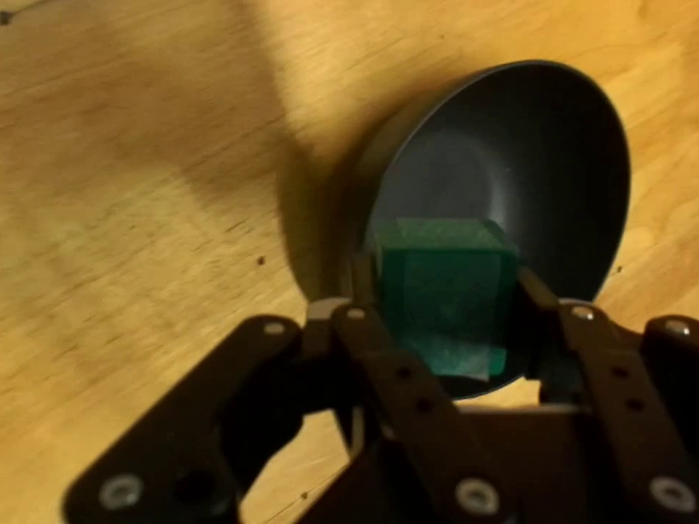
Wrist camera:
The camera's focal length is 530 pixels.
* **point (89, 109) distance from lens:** 208 mm
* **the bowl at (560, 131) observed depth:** 265 mm
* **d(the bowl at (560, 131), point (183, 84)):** 178 mm
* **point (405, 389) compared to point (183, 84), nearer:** point (405, 389)
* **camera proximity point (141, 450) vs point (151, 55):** point (141, 450)
